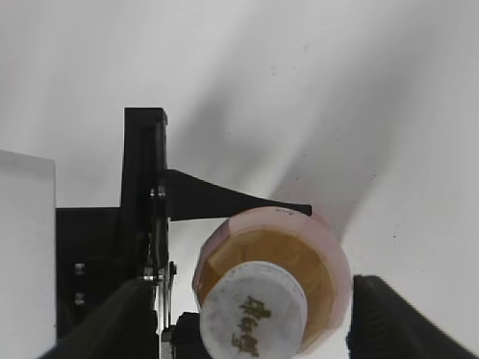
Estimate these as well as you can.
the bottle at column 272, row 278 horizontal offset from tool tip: 6 mm right
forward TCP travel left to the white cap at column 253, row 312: 6 mm
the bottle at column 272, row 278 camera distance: 132 mm
